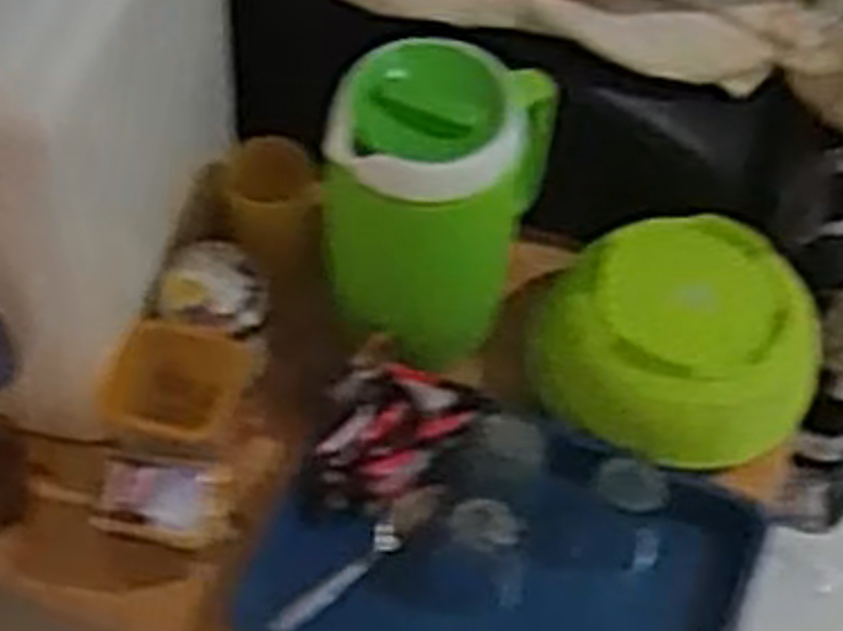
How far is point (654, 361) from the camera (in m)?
1.17
